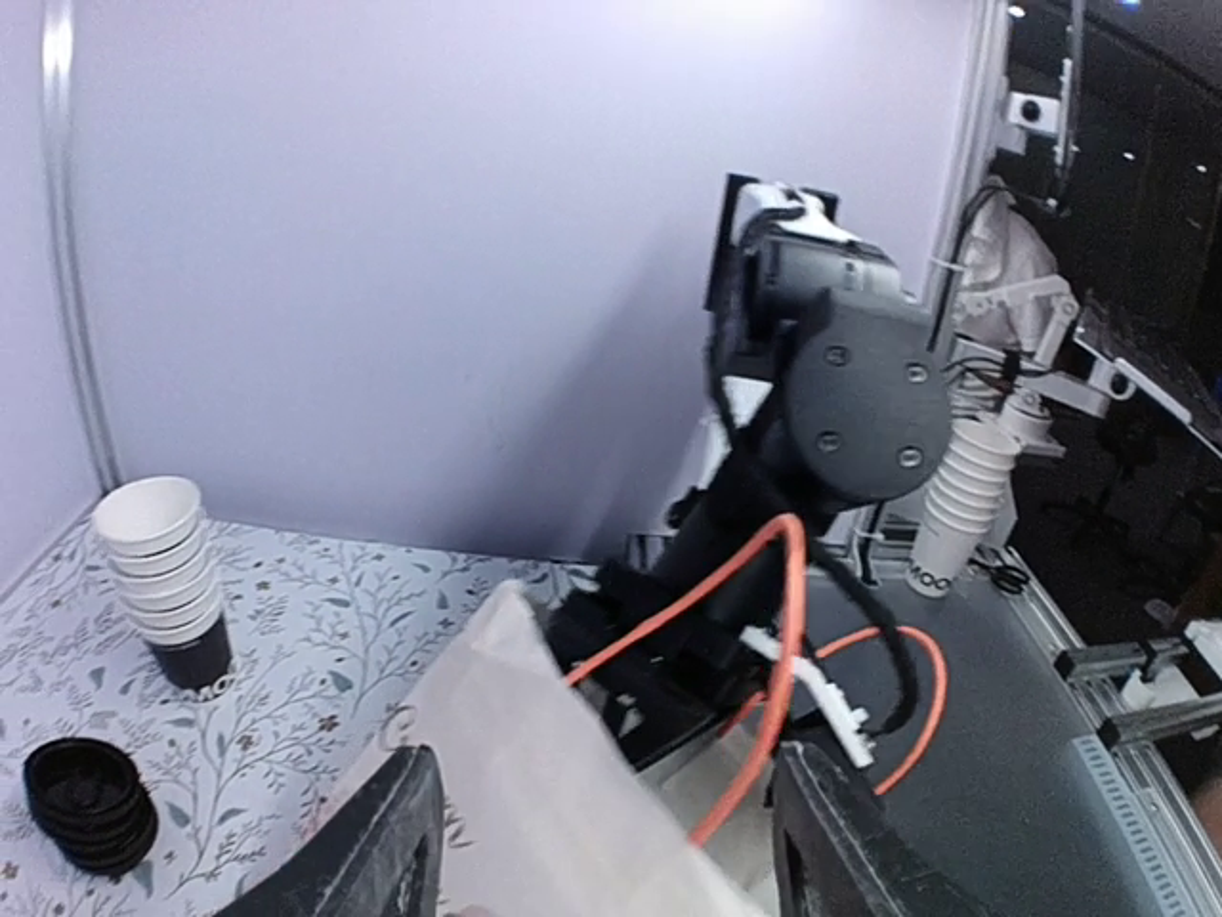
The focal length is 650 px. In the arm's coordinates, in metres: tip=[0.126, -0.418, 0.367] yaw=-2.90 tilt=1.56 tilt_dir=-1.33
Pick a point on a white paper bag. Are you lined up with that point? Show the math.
White paper bag: at (558, 831)
Going straight down, the gripper lands: below the picture
Gap right in the picture ~ -0.003 m
Gap up in the picture ~ 0.052 m
Picture right, in the arm's axes = (cos(yaw), sin(yaw)) = (cos(-2.90), sin(-2.90)) = (-0.971, -0.239)
Picture up, in the arm's axes = (-sin(yaw), cos(yaw)) = (0.239, -0.971)
Move = gap right * picture right + gap up * picture up = -0.003 * (-0.971, -0.239) + 0.052 * (0.239, -0.971) = (0.015, -0.050) m
Goal = tip + move = (0.126, -0.418) + (0.015, -0.050) = (0.141, -0.468) m
Length of the move = sqrt(0.015**2 + (-0.050)**2) = 0.052 m
Lined up (within 0.02 m)? 0.052 >= 0.02, so no
